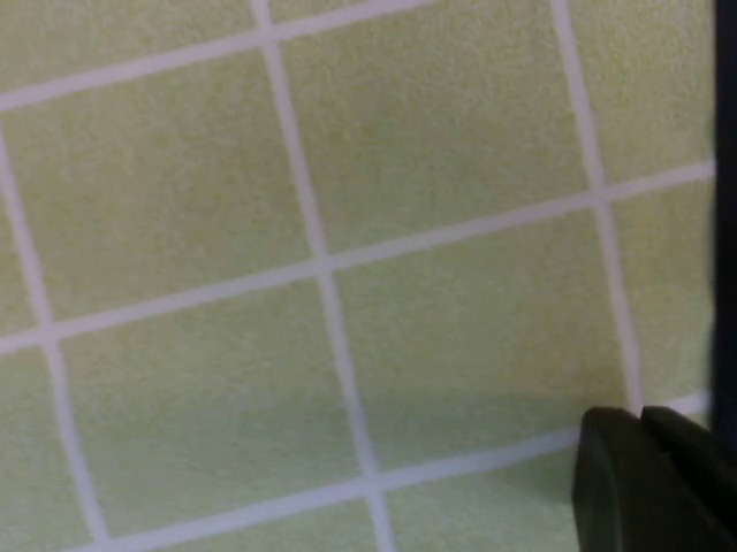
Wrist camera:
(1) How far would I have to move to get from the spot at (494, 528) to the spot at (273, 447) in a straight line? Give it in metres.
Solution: 0.046
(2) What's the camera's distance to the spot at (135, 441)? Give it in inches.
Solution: 5.4
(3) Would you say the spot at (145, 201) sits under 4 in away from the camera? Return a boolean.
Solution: False
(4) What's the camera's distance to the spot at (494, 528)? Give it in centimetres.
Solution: 13.7
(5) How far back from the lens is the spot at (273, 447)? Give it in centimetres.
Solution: 13.7
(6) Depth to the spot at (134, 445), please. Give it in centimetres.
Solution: 13.7
